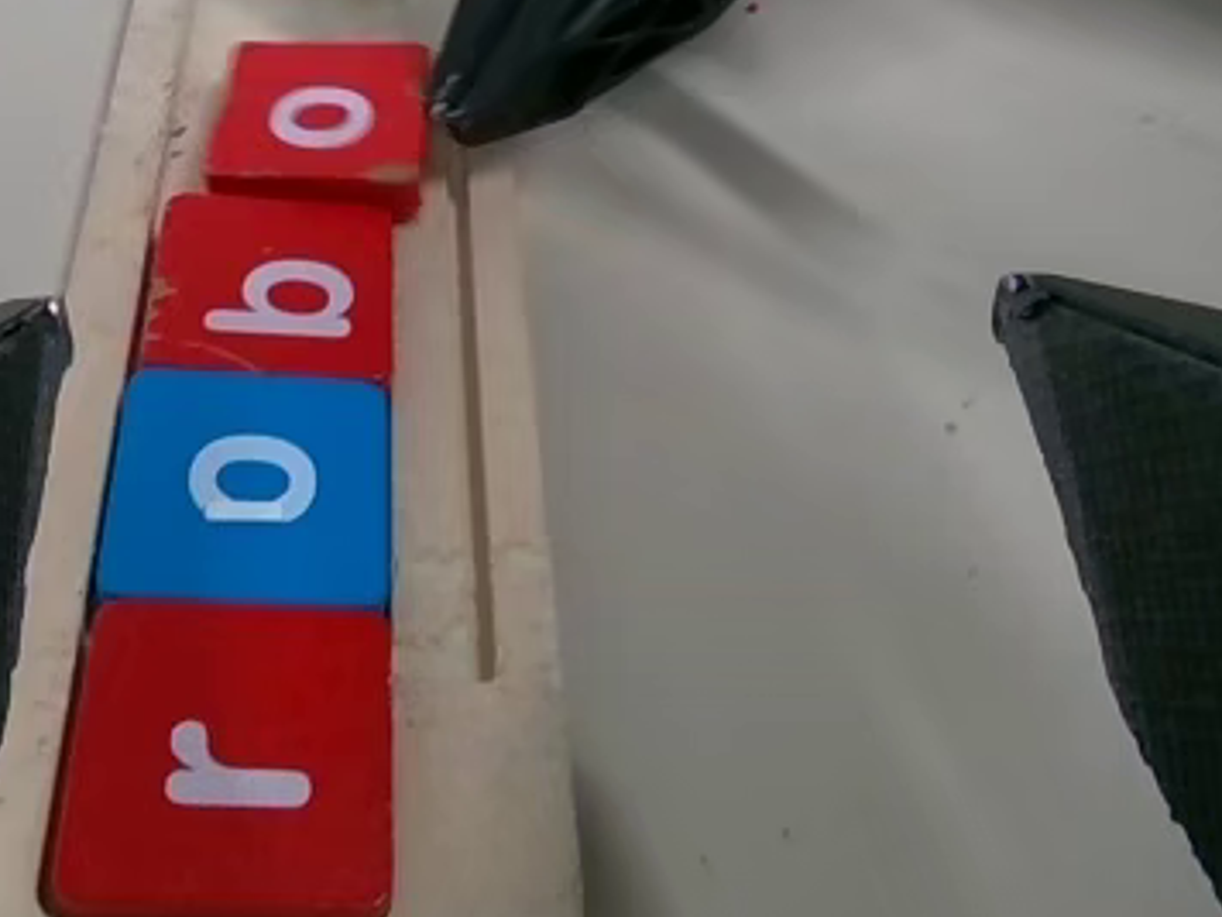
Query: Quick check: width of the blue block located at (248, 499)? A rough figure will do.
Result: about 31mm
Query: Say the depth of the red letter block located at (324, 121). A rough figure will do.
Result: about 198mm
Query: Could you estimate how far the blue block located at (248, 499) is from the camera? A rough figure will do.
Result: about 152mm
Query: Next, the distance between the red letter block located at (324, 121) and the blue block located at (248, 499). A rough figure will do.
Result: about 66mm
